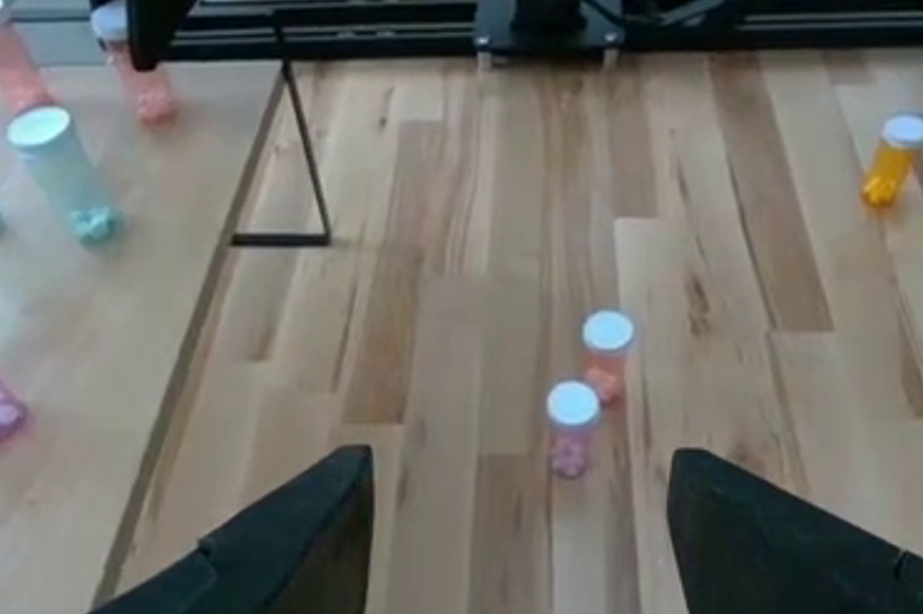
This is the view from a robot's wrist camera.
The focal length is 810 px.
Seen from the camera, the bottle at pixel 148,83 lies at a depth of 434 mm.
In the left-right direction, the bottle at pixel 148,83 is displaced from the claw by 182 mm left.
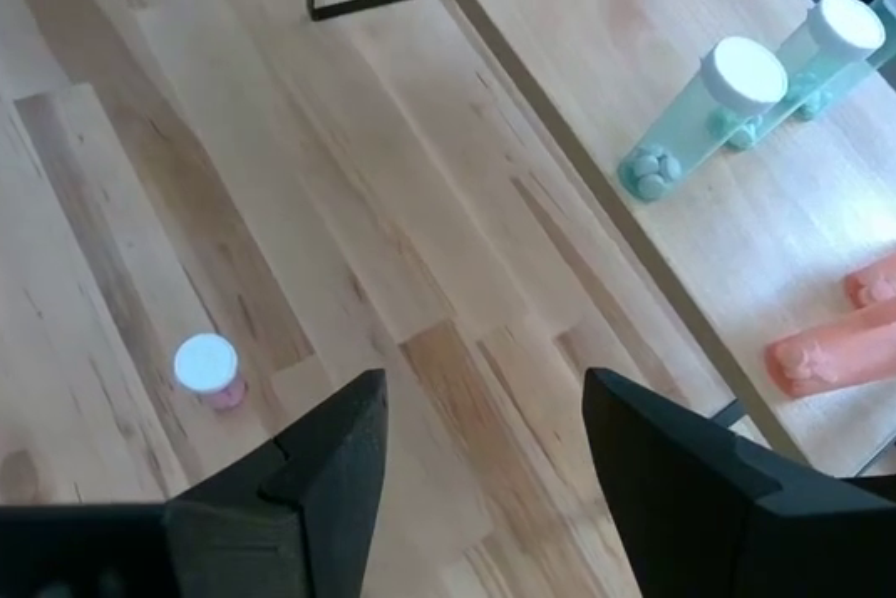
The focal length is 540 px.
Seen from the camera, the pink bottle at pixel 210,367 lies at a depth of 240 mm.
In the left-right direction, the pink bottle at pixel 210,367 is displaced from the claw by 115 mm left.
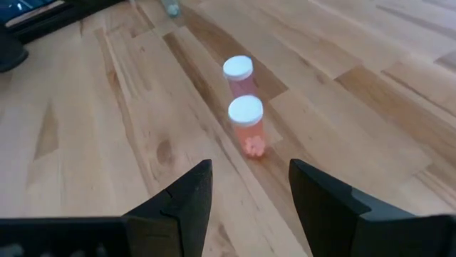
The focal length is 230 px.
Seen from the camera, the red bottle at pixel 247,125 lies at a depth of 173 mm.
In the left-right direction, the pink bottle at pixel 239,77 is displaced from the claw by 5 mm left.
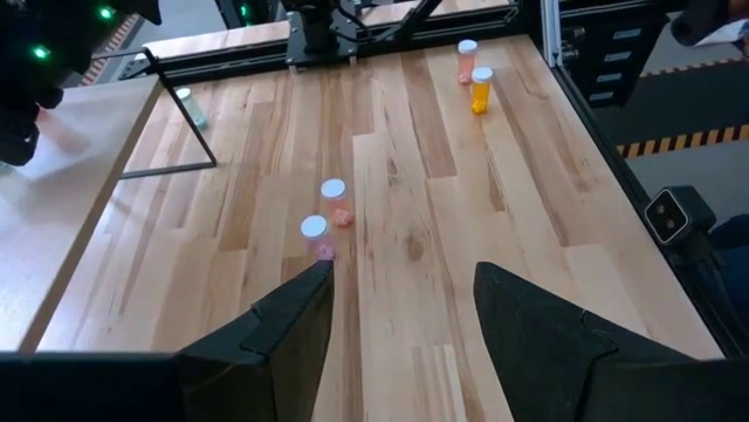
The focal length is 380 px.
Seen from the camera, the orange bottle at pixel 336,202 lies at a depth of 419 mm.
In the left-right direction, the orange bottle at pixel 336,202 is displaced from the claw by 56 mm left.
